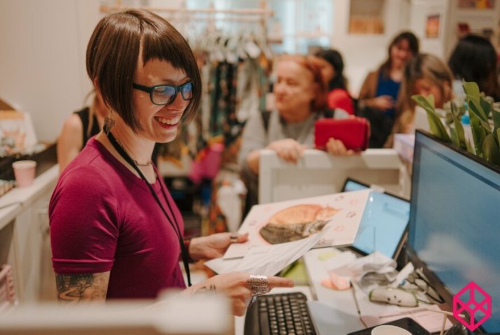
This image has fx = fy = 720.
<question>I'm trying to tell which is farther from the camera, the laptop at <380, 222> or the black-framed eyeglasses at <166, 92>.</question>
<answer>The laptop</answer>
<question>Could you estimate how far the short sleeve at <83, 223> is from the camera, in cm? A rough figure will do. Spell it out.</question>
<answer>One hundred fifty-two centimetres</answer>
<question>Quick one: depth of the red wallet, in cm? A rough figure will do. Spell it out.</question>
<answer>Two hundred twenty-five centimetres</answer>
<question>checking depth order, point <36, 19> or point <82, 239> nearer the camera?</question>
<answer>Point <82, 239></answer>
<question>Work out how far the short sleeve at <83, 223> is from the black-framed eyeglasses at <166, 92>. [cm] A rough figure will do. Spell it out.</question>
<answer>Thirty-five centimetres</answer>
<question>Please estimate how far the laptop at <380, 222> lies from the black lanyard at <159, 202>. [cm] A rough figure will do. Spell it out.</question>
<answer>Seventy-five centimetres</answer>
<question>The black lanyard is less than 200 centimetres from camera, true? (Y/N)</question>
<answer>Y</answer>
